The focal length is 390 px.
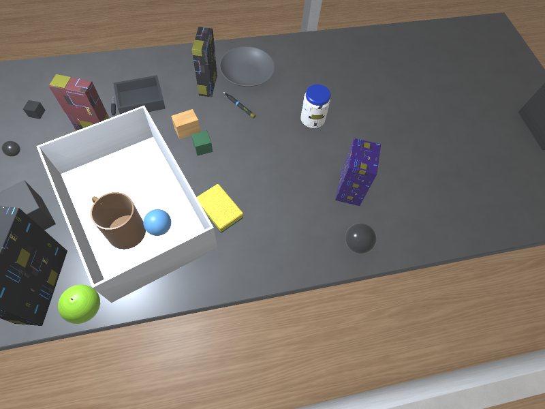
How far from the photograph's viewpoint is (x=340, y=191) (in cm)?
97.4

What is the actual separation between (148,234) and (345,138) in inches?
23.23

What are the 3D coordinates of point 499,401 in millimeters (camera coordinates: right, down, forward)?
(229, 199, 396)

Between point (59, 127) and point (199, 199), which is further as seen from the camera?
point (59, 127)

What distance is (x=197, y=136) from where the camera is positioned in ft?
3.388

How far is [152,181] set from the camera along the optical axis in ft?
3.308

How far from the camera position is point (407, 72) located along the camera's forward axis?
1.246 m

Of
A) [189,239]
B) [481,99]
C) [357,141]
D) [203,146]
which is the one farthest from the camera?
[481,99]

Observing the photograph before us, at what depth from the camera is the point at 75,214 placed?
0.936 metres

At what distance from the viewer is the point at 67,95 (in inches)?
37.16

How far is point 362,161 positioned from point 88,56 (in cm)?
90.3

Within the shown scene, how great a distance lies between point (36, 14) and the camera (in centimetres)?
220.9

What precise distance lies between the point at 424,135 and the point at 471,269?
0.797 metres

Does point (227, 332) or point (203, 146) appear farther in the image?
point (227, 332)

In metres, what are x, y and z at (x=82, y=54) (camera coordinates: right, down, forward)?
(-0.584, -0.458, 1.204)

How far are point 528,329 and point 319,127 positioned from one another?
3.917ft

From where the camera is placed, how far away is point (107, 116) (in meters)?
1.047
